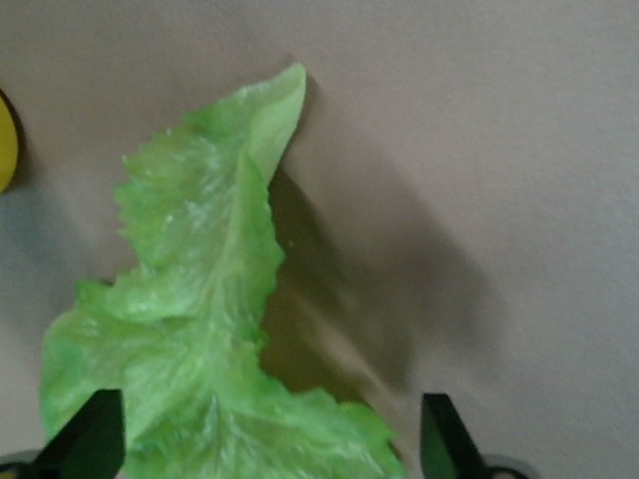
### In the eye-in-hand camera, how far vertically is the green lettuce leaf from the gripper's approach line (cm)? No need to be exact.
Down: 2 centimetres.

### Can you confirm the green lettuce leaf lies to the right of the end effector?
No.

